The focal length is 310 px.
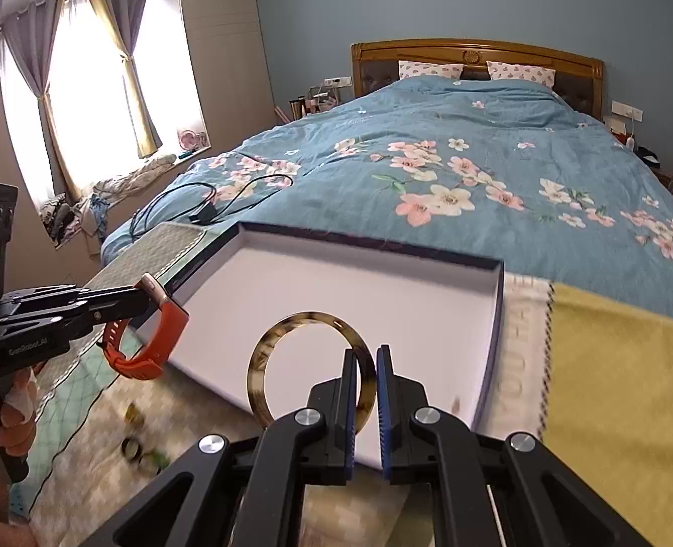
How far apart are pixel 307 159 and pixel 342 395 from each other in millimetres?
943

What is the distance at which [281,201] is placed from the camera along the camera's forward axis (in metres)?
0.58

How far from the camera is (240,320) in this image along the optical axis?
27.1 cm

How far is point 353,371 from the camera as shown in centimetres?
10.1

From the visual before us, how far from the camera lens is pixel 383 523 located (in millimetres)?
127

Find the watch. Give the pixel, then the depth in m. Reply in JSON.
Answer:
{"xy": [161, 336], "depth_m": 0.144}

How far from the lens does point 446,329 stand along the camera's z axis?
22.6 cm

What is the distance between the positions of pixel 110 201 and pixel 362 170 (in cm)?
194.7

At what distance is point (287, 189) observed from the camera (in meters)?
0.62

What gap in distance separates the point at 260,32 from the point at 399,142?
8.386 feet

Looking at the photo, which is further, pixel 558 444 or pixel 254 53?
pixel 254 53

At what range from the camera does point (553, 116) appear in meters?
1.11

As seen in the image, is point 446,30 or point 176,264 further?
point 446,30

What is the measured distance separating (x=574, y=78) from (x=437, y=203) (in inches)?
70.96

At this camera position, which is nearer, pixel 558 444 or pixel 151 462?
pixel 558 444

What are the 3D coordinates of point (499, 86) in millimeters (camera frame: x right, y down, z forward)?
(895, -1079, 1338)

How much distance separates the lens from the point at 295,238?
0.33 meters

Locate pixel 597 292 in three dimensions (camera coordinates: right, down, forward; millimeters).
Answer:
(355, 24, 309)

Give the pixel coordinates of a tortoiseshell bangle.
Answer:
(262, 361)
